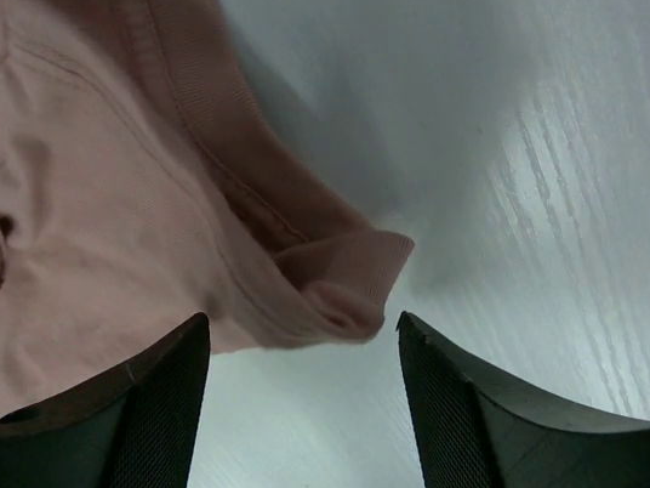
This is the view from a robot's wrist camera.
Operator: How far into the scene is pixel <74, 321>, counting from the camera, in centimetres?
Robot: Relative to the camera, pixel <74, 321> sits at a depth of 19.1 cm.
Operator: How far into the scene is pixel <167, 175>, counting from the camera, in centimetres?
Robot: Relative to the camera, pixel <167, 175> sits at a depth of 13.6 cm.
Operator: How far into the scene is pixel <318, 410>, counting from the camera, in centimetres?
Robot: Relative to the camera, pixel <318, 410> sits at a depth of 20.2 cm.
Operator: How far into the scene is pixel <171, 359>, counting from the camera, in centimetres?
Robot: Relative to the camera, pixel <171, 359> sits at a depth of 10.7 cm.
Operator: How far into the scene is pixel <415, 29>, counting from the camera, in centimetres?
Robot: Relative to the camera, pixel <415, 29> sits at a depth of 12.6 cm.
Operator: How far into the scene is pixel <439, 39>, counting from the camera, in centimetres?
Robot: Relative to the camera, pixel <439, 39> sits at a depth of 12.6 cm.
